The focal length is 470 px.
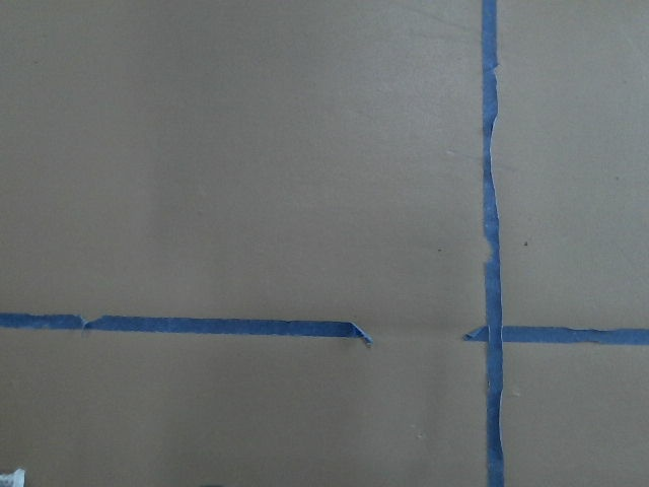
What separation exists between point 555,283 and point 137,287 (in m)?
0.275

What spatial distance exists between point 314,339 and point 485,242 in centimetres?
12.8

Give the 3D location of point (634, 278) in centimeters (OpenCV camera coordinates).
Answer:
(19.6, 2.3, 29.8)

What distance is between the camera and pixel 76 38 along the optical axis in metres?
0.344

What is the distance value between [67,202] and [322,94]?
19.4 centimetres

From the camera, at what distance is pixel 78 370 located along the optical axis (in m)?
0.312

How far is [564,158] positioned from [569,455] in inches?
7.38

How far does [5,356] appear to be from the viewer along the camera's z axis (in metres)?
0.317

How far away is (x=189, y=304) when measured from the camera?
0.314m

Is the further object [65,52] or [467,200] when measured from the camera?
[65,52]

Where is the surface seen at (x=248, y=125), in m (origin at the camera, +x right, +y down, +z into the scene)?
(-0.054, -0.081, 0.327)

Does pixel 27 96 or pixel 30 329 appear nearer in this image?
pixel 30 329

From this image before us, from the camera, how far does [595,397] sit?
11.43 inches

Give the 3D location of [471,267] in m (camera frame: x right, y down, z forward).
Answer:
(0.094, 0.017, 0.305)

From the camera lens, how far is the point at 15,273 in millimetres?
324

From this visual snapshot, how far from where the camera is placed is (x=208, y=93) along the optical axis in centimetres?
33.2

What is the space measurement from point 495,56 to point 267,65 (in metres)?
0.158

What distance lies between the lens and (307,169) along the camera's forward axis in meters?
0.320

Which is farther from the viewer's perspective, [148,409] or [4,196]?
[4,196]

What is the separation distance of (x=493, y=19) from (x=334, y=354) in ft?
0.833

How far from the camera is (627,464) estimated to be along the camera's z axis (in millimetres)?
284
